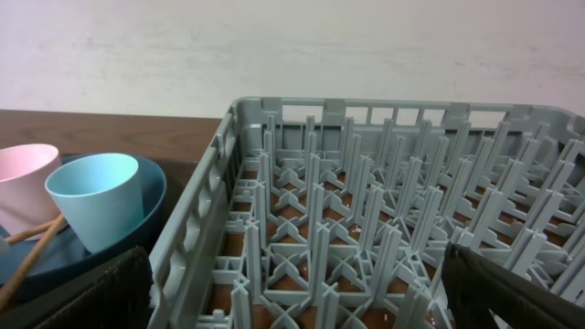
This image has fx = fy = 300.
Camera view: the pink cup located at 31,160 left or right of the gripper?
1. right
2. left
2
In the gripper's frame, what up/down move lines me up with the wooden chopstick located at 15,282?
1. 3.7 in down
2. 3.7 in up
1
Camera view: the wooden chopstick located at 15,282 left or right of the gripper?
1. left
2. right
1
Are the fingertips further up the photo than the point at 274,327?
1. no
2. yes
2
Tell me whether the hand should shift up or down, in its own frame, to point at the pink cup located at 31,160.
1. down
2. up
1
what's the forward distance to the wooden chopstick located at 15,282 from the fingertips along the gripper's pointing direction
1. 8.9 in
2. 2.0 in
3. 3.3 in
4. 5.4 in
3
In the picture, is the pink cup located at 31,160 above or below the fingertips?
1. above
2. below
1
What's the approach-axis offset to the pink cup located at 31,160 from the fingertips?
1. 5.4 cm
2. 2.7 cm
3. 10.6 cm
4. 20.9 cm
4
